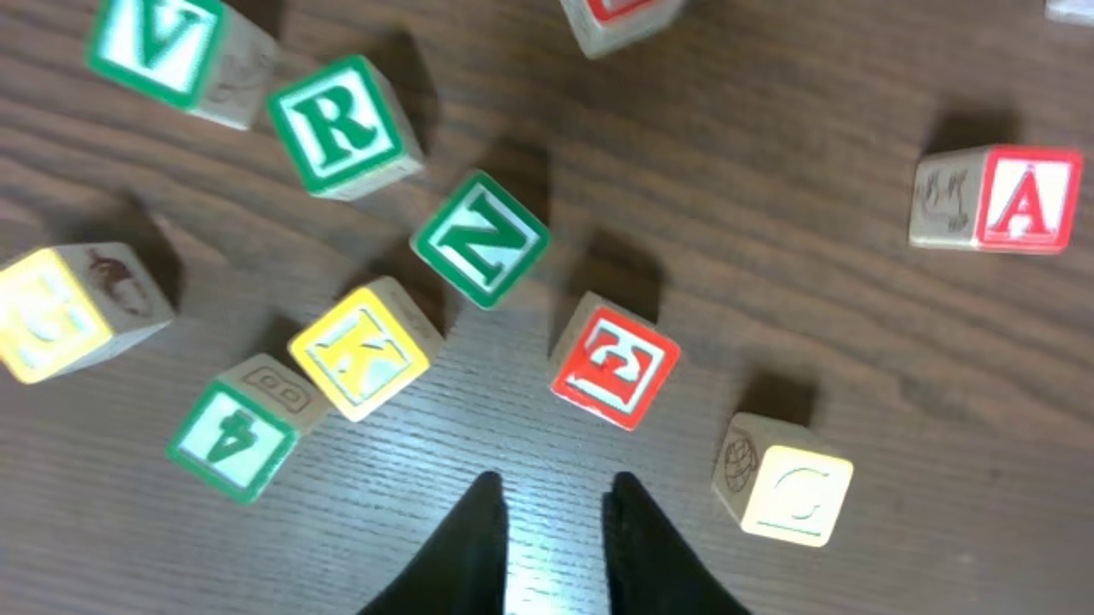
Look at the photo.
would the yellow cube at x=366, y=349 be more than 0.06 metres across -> nope
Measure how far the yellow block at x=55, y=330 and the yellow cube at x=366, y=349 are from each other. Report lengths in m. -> around 0.087 metres
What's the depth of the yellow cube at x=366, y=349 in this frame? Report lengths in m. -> around 0.160 metres
